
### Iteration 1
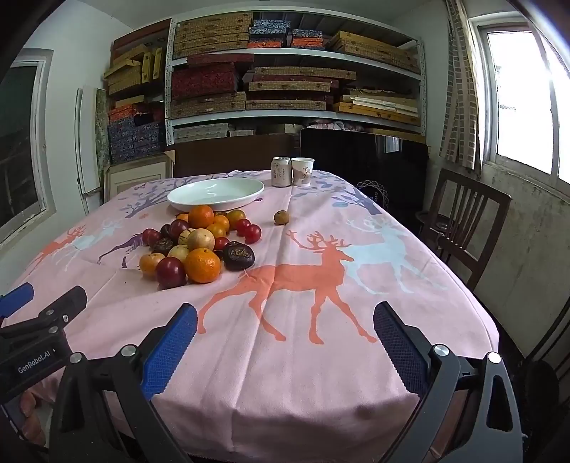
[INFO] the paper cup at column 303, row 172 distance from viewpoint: 636mm
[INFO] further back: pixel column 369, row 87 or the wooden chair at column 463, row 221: Pixel column 369, row 87
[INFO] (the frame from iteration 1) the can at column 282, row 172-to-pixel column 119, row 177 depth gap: 581mm
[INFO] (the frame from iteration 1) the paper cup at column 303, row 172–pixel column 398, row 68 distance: 1463mm

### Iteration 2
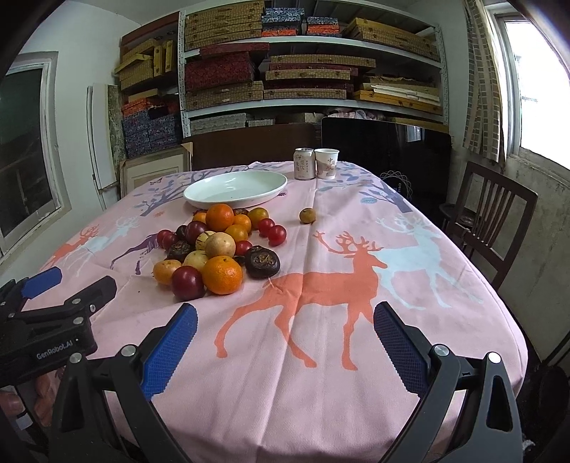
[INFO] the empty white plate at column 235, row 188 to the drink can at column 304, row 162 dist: 205mm
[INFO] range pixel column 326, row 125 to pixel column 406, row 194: 698mm
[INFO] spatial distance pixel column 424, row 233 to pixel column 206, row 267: 335mm
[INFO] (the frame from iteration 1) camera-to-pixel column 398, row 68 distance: 1119mm
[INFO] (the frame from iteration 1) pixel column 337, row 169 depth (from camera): 1327mm
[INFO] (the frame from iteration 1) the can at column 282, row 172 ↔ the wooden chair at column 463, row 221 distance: 714mm
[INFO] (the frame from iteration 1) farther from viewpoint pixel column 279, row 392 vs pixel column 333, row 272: Pixel column 333, row 272
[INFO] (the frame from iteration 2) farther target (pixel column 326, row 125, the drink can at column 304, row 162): Pixel column 326, row 125
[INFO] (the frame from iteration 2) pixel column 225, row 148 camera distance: 1298mm
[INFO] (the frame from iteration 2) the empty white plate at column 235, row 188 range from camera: 568mm
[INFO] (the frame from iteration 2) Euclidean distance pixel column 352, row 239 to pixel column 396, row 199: 202mm
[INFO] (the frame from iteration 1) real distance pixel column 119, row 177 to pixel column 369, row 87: 2025mm
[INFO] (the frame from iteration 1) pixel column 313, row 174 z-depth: 782mm
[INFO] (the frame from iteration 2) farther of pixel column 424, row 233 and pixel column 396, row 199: Pixel column 396, row 199
